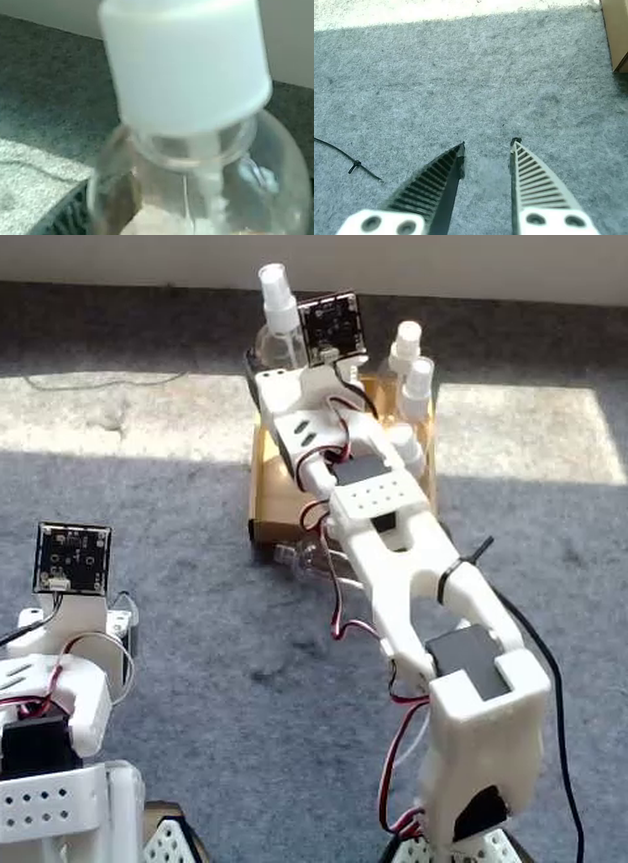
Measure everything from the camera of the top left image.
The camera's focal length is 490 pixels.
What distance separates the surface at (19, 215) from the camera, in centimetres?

About 28 centimetres.

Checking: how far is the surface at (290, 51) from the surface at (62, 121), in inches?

Somewhere around 6 inches.

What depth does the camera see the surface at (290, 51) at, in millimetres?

Looks like 312 millimetres.

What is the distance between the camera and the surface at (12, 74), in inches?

It's roughly 15 inches from the lens.

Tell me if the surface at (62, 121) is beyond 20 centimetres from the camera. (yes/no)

Yes

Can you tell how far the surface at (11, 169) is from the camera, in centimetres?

The surface at (11, 169) sits about 31 centimetres away.

